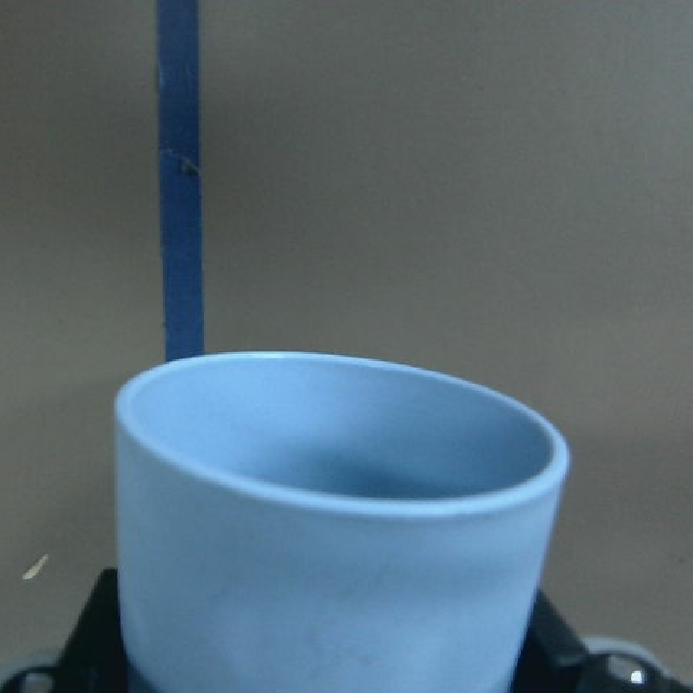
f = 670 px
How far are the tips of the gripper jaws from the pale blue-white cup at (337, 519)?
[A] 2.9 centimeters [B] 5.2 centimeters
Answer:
B
